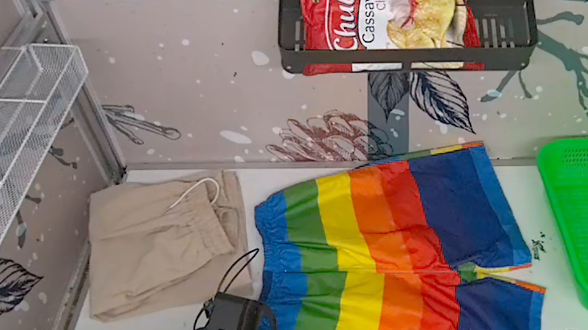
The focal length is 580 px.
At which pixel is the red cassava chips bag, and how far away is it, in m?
(350, 2), 0.905 m
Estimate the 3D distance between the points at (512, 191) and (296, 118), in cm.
47.6
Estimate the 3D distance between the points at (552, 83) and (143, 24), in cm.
78.4
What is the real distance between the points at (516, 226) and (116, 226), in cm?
75.4
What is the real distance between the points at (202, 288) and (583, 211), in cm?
75.2
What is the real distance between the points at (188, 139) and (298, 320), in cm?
50.7
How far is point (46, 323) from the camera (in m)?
1.040
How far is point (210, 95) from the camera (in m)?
1.169
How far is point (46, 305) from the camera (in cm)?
104.2
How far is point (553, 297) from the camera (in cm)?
102.9
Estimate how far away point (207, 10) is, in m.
1.034
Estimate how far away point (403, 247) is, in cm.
106.2
